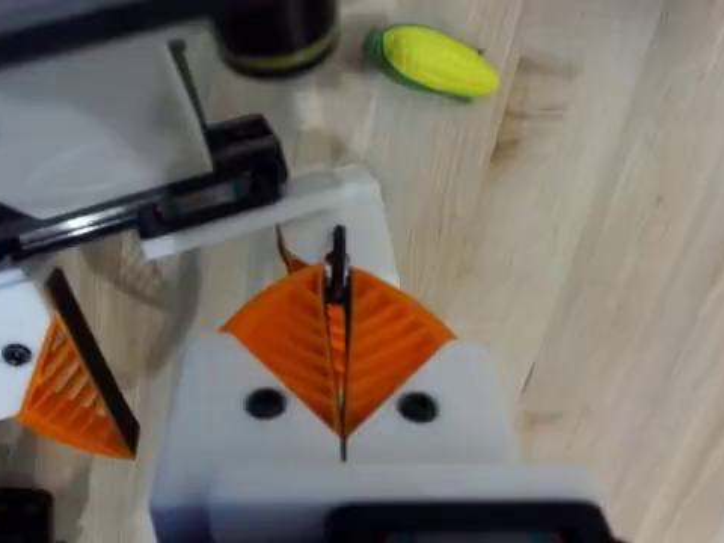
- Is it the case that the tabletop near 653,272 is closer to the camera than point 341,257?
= no
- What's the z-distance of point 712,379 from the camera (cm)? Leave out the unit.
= 51.9
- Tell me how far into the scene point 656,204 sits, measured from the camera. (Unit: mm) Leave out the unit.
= 437
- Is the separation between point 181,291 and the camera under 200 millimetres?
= no
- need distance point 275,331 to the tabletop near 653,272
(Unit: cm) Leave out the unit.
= 38.9
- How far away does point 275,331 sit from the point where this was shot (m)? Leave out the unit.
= 0.175
